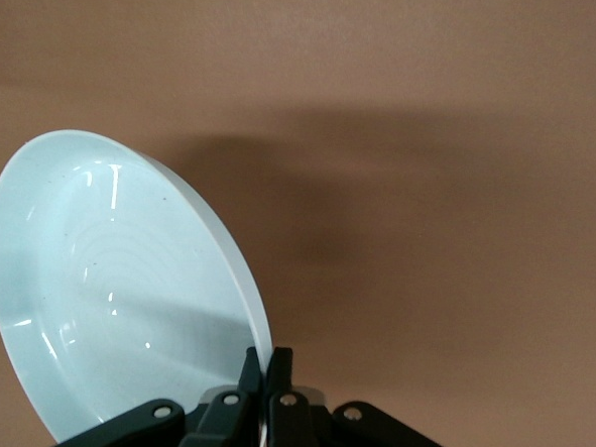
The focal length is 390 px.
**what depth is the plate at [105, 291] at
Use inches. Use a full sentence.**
The plate at [105, 291] appears at a camera distance of 7.6 in.

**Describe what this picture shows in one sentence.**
A black gripper at the bottom edge has a shiny whitish-blue dish tilted up on its side, with a plain brown surface behind it.

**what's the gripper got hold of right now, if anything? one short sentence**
It's pinching the rim of a pale, glossy round dish.

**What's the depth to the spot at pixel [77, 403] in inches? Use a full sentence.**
The spot at pixel [77, 403] is at a depth of 8.3 in.

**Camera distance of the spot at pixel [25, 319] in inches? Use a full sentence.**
The z-distance from the camera to the spot at pixel [25, 319] is 8.3 in.

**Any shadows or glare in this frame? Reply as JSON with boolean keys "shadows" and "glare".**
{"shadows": true, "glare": true}

